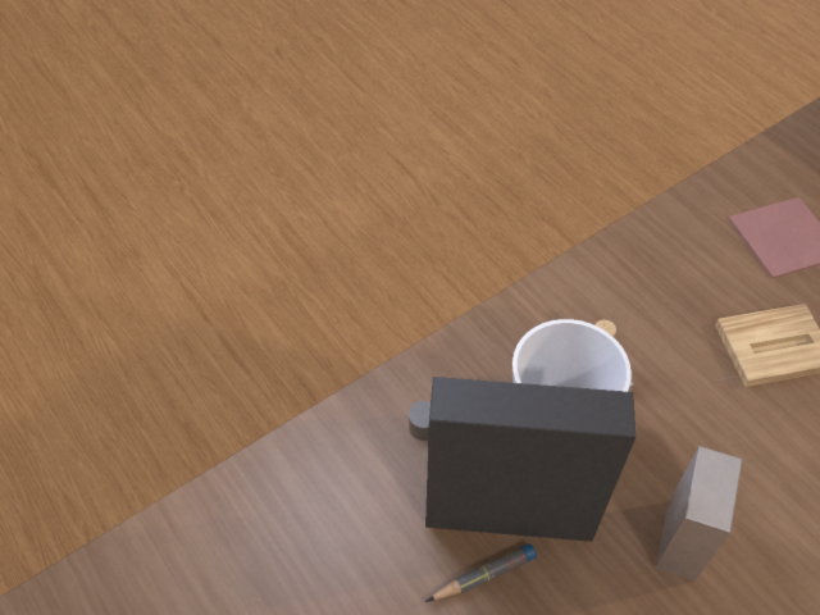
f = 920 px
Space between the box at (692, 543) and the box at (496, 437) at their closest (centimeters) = 5 centimetres
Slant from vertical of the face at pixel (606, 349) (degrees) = 7 degrees
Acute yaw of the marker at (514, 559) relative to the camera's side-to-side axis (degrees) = 25 degrees
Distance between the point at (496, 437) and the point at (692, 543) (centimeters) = 17 centimetres
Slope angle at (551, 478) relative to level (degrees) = 90 degrees
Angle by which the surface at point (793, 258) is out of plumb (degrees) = 90 degrees
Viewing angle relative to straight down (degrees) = 36 degrees
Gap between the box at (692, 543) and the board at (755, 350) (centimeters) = 12 centimetres
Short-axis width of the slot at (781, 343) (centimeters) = 1 centimetre
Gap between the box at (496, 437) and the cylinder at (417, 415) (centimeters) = 4 centimetres
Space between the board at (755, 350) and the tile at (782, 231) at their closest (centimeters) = 4 centimetres
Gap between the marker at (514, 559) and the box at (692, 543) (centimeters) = 9 centimetres
